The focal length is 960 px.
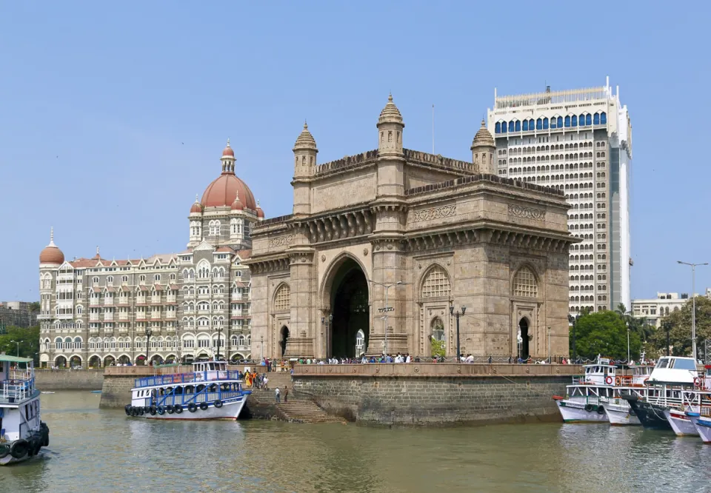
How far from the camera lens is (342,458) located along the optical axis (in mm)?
40625

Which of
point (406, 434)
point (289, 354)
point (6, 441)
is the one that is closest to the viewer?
point (6, 441)

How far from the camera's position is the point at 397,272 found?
61.8 meters

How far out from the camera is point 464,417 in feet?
167

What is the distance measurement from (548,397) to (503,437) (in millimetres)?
9053

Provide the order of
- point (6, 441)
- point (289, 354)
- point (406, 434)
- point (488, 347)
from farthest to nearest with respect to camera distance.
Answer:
point (289, 354) > point (488, 347) > point (406, 434) > point (6, 441)

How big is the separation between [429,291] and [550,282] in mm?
7883

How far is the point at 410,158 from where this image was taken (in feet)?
210

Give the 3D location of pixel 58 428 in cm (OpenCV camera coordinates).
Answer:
(-1716, 1056, 5569)

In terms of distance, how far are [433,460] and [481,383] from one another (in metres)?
13.1

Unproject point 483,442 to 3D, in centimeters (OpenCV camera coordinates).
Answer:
(595, 912, 4484)

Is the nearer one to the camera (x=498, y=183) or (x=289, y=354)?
(x=498, y=183)

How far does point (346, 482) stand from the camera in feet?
115

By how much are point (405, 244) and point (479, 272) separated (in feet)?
22.8

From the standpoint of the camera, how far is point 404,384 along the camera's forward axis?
50.7m

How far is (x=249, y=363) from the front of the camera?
6956 centimetres

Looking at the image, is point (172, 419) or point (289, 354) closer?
point (172, 419)

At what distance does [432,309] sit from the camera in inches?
2395

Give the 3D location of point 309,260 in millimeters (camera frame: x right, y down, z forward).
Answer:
(-3297, 992, 69688)

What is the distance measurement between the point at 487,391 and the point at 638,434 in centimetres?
805

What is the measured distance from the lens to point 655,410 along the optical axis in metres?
50.3

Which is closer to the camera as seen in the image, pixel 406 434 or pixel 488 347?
pixel 406 434

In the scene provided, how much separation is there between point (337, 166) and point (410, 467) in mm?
32876
